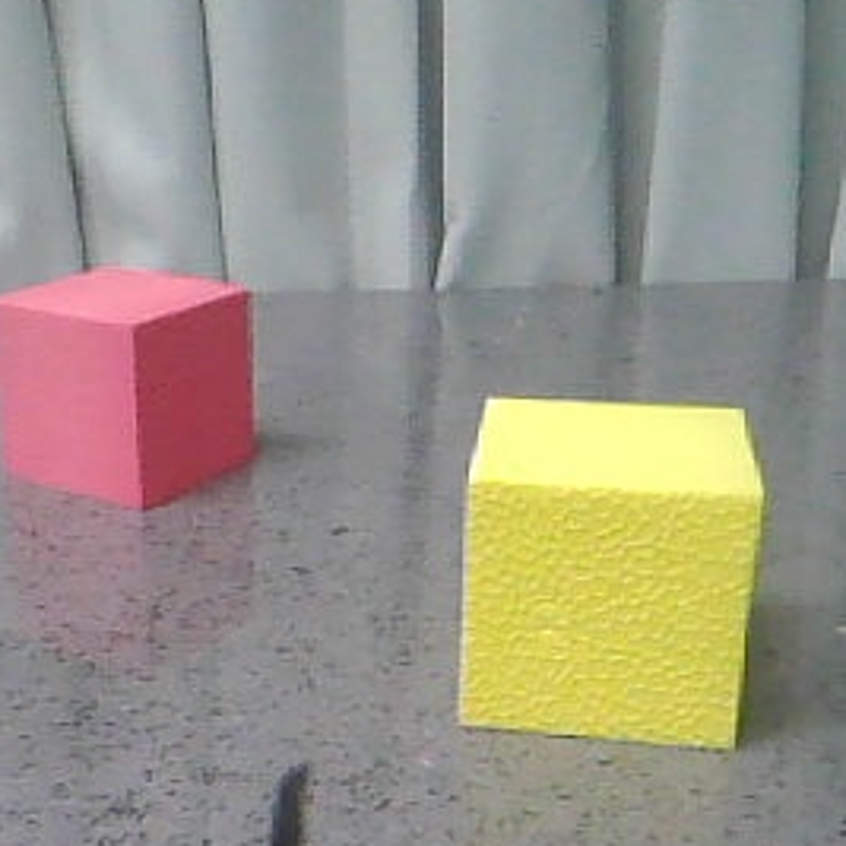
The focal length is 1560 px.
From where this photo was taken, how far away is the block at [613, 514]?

~32cm

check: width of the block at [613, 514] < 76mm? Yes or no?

yes

